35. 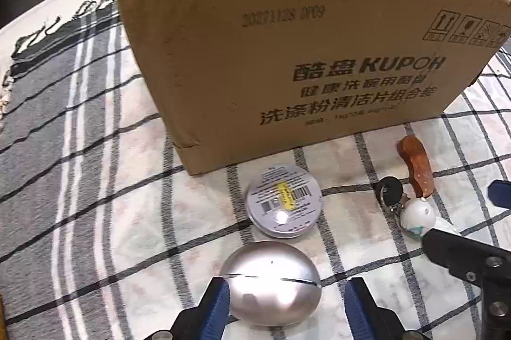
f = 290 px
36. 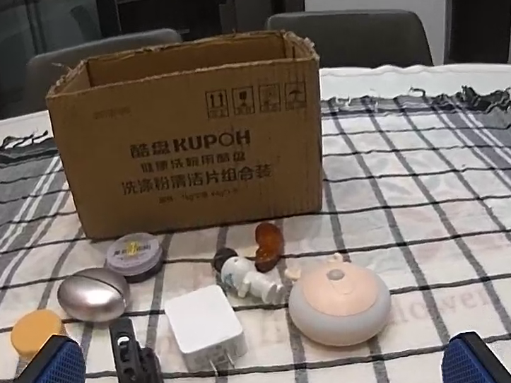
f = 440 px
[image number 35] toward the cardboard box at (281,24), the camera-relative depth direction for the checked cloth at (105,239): closer
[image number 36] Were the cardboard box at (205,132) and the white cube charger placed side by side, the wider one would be the cardboard box.
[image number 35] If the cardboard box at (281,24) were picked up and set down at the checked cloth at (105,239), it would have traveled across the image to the left.
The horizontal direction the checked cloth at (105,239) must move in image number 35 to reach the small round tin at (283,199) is right.
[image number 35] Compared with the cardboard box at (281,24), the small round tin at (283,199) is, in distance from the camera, farther.
